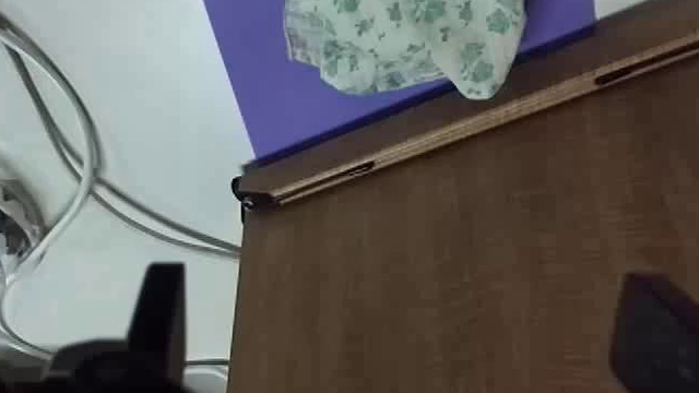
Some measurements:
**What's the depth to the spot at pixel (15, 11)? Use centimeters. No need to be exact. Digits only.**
61

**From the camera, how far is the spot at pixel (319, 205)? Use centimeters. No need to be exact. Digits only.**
60

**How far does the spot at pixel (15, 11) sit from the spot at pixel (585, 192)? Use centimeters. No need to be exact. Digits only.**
45

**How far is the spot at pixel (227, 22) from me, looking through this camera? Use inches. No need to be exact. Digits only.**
23

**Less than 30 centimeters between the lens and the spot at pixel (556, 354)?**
No.

